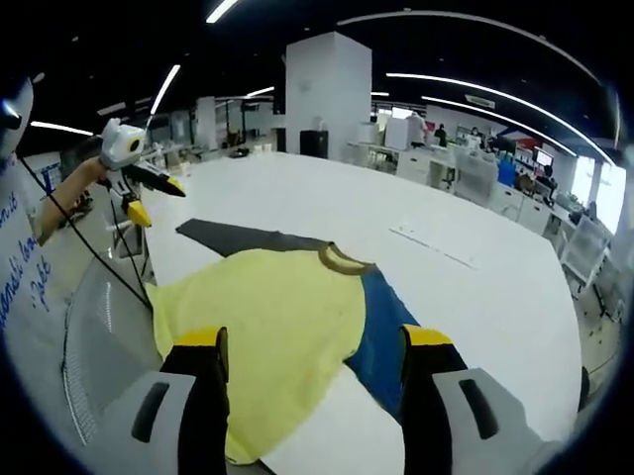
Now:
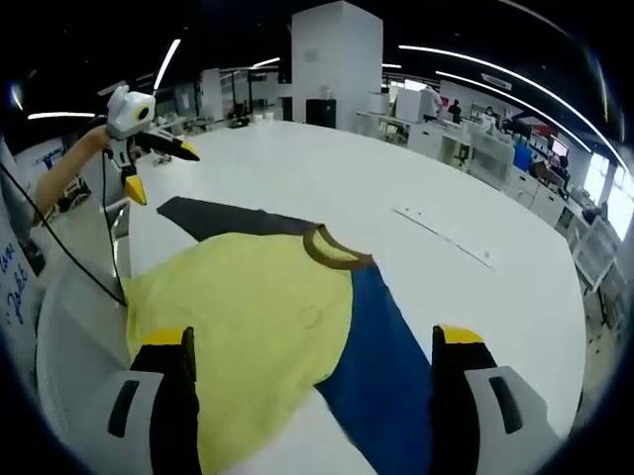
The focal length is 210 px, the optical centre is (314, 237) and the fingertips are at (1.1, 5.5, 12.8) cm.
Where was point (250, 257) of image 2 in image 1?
[273, 268]
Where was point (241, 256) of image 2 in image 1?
[265, 268]
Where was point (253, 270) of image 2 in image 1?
[278, 278]
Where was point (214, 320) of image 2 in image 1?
[247, 318]
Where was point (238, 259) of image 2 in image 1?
[264, 270]
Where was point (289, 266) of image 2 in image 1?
[308, 274]
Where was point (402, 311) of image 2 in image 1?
[404, 303]
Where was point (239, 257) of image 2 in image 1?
[263, 269]
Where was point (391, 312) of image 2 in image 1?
[396, 305]
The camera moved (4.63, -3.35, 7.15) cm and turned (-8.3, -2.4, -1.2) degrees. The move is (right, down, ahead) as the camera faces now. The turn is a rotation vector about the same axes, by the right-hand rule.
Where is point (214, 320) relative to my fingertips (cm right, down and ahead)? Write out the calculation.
In image 1: (247, 318)
Lens distortion: too large to triangulate
Depth: about 25.7 cm
Right of the camera: about -14.1 cm
Down from the camera: about 11.7 cm
Offset = (right, down, depth) - fingertips = (-14.1, 11.7, 25.7) - (1.1, 5.5, 12.8) = (-15.2, 6.2, 12.9) cm
Between the fingers? no
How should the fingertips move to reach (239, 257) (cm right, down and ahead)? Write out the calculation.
In image 1: (263, 269)
Lens distortion: too large to triangulate
Depth: about 34.3 cm
Right of the camera: about -12.8 cm
Down from the camera: about 3.4 cm
Offset = (right, down, depth) - fingertips = (-12.8, 3.4, 34.3) - (1.1, 5.5, 12.8) = (-13.9, -2.1, 21.5) cm
Between the fingers? no
